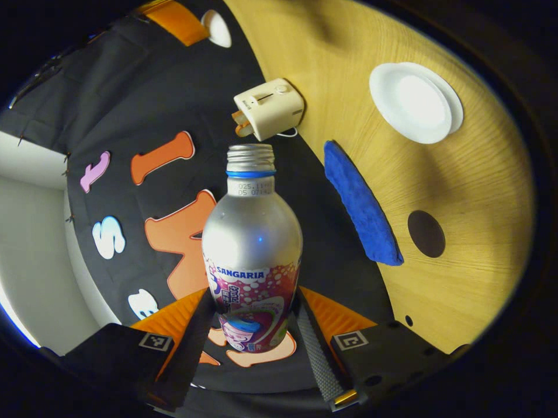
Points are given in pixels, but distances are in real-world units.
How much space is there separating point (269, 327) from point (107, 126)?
90.4cm

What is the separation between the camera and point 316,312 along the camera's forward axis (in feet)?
0.336

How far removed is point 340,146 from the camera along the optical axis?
1.366 ft

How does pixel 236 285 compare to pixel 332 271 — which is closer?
pixel 236 285

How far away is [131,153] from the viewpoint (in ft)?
1.754

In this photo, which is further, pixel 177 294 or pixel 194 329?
pixel 177 294

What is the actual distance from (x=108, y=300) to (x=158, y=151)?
38.67 inches

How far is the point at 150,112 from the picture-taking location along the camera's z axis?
47.4cm

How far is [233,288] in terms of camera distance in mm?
95

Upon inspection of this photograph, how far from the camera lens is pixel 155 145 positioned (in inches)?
21.37

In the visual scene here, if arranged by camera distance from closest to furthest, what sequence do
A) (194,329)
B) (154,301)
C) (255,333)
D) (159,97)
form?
(194,329)
(255,333)
(159,97)
(154,301)

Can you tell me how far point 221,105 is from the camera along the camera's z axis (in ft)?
1.689

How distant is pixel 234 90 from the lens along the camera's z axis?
1.622 ft

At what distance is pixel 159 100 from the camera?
1.488 feet

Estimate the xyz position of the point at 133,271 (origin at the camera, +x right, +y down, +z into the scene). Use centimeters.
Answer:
(-64.6, 32.5, 61.1)

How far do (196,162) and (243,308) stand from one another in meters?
0.622

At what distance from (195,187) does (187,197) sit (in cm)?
5.2

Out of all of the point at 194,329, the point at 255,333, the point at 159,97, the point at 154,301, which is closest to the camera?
the point at 194,329

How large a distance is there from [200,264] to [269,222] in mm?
583

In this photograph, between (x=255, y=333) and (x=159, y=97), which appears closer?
(x=255, y=333)

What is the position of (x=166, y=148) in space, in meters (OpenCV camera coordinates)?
(-0.396, -0.255, 0.554)

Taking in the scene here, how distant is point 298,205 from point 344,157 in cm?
23.8

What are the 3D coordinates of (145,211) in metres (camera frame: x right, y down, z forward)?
(-0.544, 0.010, 0.628)
